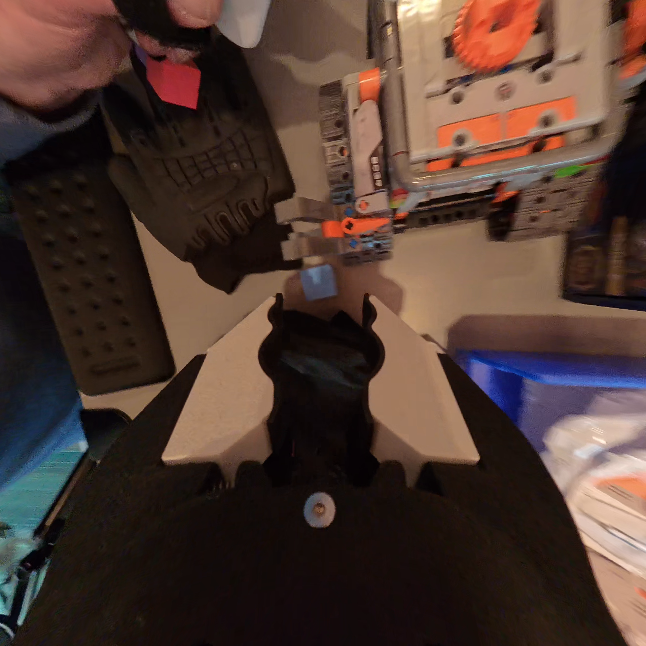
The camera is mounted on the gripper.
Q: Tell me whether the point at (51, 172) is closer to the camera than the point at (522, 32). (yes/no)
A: no
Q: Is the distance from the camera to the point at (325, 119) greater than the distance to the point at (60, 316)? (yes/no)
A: no
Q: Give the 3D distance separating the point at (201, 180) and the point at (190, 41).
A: 12 cm
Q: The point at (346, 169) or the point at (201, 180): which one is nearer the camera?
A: the point at (346, 169)
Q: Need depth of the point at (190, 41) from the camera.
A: 11 cm
